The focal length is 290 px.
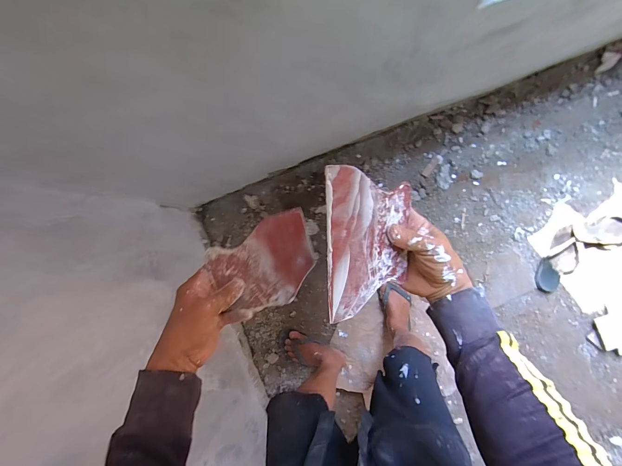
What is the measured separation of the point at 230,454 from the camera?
2.776ft

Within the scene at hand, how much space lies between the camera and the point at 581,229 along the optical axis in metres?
1.016

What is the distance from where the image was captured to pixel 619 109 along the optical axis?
1012 millimetres

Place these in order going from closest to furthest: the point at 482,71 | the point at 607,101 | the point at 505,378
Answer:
the point at 505,378, the point at 482,71, the point at 607,101

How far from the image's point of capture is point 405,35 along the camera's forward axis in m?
0.534

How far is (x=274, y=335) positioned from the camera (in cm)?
119.8

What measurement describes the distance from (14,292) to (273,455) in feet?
1.870

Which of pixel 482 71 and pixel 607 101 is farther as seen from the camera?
pixel 607 101

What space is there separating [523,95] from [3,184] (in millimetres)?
1458

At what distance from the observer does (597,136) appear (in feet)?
3.391

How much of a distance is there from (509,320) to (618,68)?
943 millimetres

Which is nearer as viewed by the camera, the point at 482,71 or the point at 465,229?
the point at 482,71

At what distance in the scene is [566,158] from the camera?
1047mm

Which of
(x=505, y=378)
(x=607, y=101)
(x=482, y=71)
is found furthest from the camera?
(x=607, y=101)

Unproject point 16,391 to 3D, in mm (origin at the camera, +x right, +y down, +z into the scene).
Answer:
(-436, 236, 434)

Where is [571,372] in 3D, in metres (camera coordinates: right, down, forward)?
(0.966, 0.516, 1.086)

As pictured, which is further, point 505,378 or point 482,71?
point 482,71

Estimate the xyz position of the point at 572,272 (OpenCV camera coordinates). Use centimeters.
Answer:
(94.6, 14.4, 105.7)

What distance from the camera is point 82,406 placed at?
51.0 cm

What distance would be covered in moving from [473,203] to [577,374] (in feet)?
2.435

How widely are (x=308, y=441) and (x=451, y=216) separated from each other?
0.889m

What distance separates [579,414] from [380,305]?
0.821 metres

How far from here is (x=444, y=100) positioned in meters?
0.959
